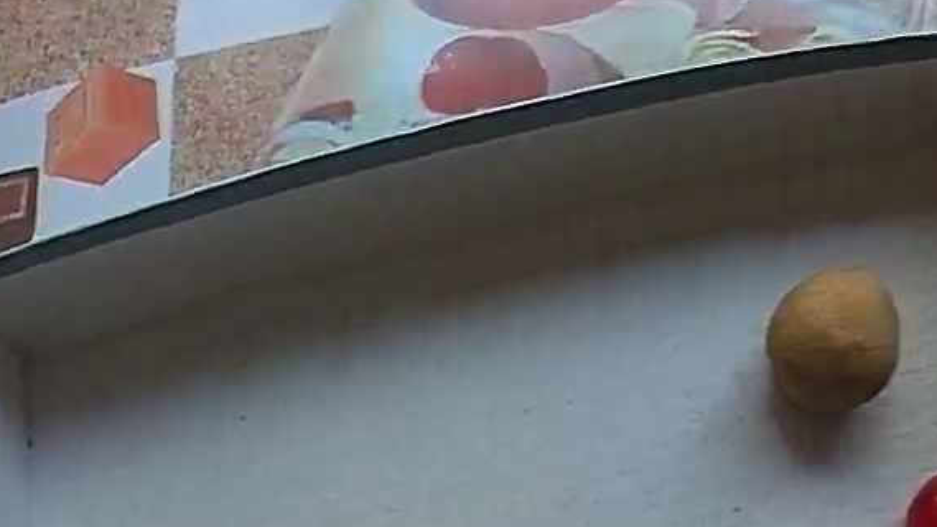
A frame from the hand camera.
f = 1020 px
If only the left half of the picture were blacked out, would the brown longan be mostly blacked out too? no
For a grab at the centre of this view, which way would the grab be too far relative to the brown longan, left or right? left
